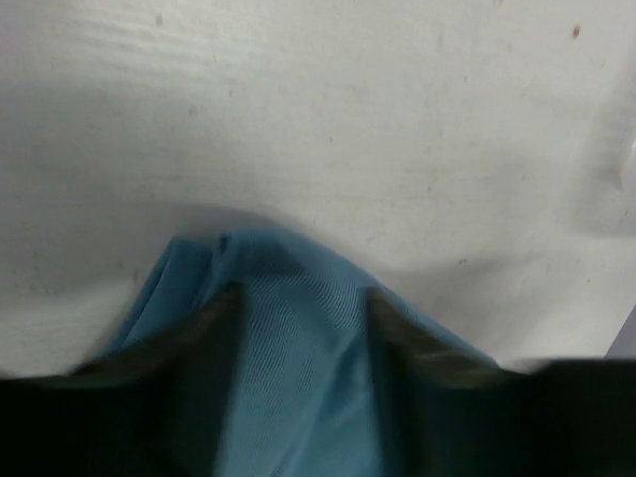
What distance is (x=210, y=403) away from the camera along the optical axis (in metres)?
0.104

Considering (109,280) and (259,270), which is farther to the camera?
(259,270)

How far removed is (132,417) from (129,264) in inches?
3.84

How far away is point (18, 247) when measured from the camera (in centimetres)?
12.8

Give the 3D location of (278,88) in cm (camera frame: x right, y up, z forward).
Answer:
(-1.4, 5.3, 15.1)

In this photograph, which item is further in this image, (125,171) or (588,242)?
(588,242)

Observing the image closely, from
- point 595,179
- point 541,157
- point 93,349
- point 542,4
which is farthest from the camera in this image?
point 595,179

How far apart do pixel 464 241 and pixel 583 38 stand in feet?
0.425

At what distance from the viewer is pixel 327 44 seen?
15.4 centimetres

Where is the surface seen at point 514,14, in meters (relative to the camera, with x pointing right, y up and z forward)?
(0.092, 0.105, 0.198)

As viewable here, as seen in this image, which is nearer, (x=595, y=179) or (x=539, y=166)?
(x=539, y=166)

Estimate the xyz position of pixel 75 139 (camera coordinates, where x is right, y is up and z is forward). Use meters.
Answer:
(-0.071, 0.029, 0.124)

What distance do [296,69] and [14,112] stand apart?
88 millimetres

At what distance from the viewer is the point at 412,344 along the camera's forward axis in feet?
0.297

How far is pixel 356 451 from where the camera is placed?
0.261 meters

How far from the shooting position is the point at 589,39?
23.8cm

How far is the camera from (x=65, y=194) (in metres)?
0.129

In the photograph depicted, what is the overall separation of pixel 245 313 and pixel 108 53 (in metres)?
0.102

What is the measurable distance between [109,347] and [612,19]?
0.310 m

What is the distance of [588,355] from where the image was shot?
1.763 ft

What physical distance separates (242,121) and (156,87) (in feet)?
0.101

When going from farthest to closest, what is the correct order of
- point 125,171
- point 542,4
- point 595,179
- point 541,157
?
point 595,179
point 541,157
point 542,4
point 125,171

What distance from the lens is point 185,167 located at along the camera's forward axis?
0.478 ft
